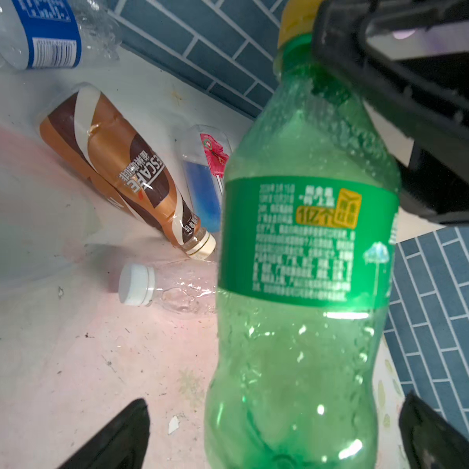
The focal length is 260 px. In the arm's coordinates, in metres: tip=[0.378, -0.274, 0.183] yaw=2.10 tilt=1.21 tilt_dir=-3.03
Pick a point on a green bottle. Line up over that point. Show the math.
Green bottle: at (305, 243)
Where the gripper would land: (98, 422)
Error right in the image ≈ -0.027 m (measured parallel to the ground, though from here the point appears right of the landing spot)
Error up in the image ≈ 0.035 m
Image right, in the arm's axes = (cos(yaw), sin(yaw)) = (cos(2.10), sin(2.10)) = (-0.505, 0.863)
Image up, in the arm's axes = (-sin(yaw), cos(yaw)) = (-0.863, -0.505)
Move = error right · image right + error up · image up = -0.027 · (-0.505, 0.863) + 0.035 · (-0.863, -0.505) = (-0.017, -0.041) m
Goal = tip + move = (0.378, -0.274) + (-0.017, -0.041) = (0.361, -0.315) m
Distance to move = √((-0.017)² + (-0.041)²) = 0.044 m
Already lined up (within 0.02 m)? 0.044 ≥ 0.02, so no
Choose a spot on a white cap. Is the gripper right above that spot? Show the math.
White cap: at (135, 285)
Where the gripper would land: (98, 422)
Error right in the image ≈ -0.014 m (measured parallel to the ground, though from here the point appears right of the landing spot)
Error up in the image ≈ 0.085 m
Image right, in the arm's axes = (cos(yaw), sin(yaw)) = (cos(2.10), sin(2.10)) = (-0.505, 0.863)
Image up, in the arm's axes = (-sin(yaw), cos(yaw)) = (-0.863, -0.505)
Move = error right · image right + error up · image up = -0.014 · (-0.505, 0.863) + 0.085 · (-0.863, -0.505) = (-0.066, -0.055) m
Goal = tip + move = (0.378, -0.274) + (-0.066, -0.055) = (0.312, -0.329) m
Distance to move = √((-0.066)² + (-0.055)²) = 0.086 m
Lined up (within 0.02 m)? 0.086 ≥ 0.02, so no
